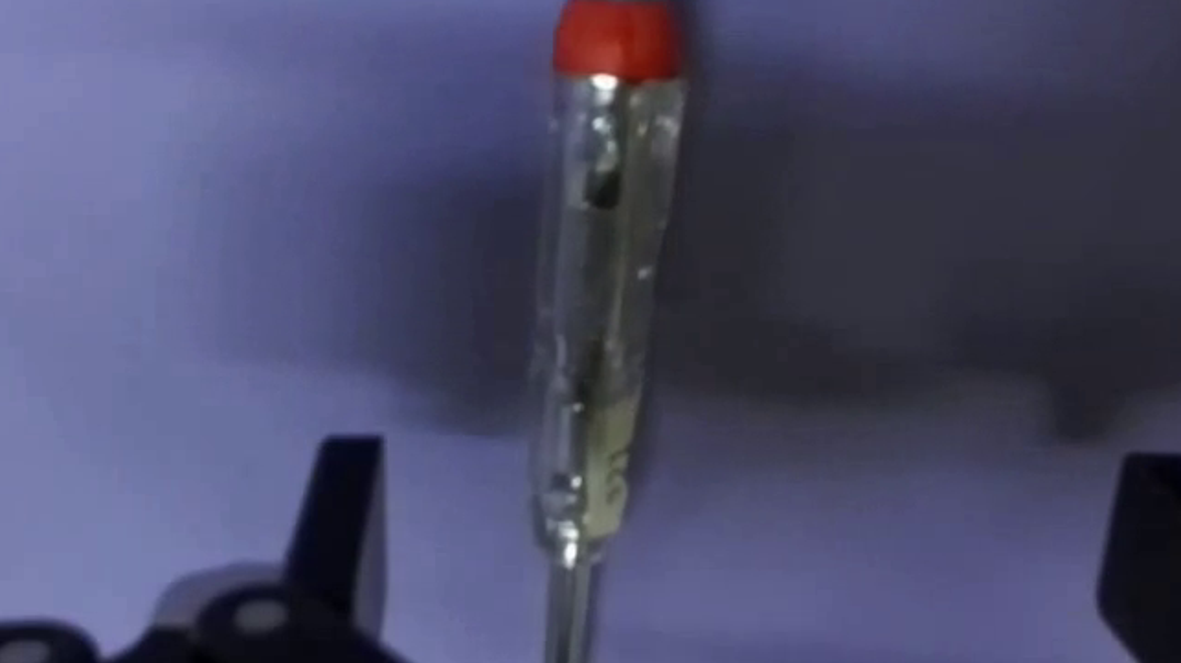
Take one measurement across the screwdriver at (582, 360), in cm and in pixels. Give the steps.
Actual size ≈ 1.5 cm
Edges: (533, 357), (647, 366)
Size in the image = √((647 − 533)² + (366 − 357)²) = 114 px
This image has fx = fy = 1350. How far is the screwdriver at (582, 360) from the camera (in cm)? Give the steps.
Depth = focal length × actual size ÷ size in the image = 1350 × 1.5 ÷ 114 = 17.8 cm
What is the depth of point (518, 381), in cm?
18.6
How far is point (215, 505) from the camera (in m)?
0.19
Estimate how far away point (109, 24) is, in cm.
17.0
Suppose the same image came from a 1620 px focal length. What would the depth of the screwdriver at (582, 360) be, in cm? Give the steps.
Depth = focal length × actual size ÷ size in the image = 1620 × 1.5 ÷ 114 = 21.3 cm
